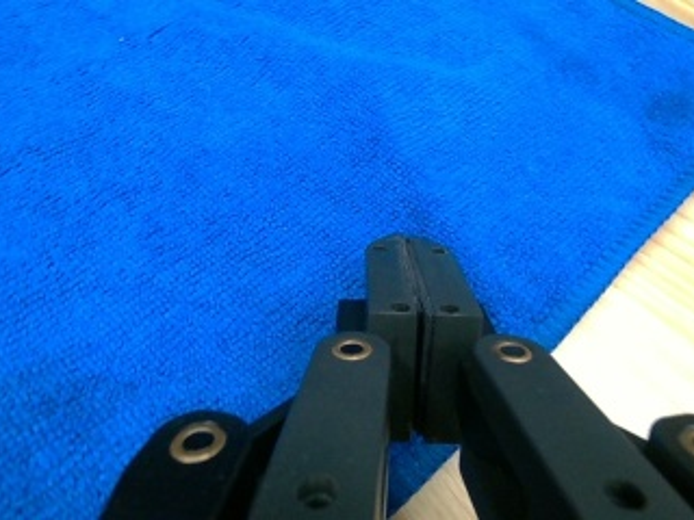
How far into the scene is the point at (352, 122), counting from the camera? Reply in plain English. That's 149 mm.
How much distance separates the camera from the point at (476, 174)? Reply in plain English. It's about 135 mm away.
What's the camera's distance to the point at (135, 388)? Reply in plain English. The depth is 99 mm.
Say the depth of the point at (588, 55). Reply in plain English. About 163 mm.
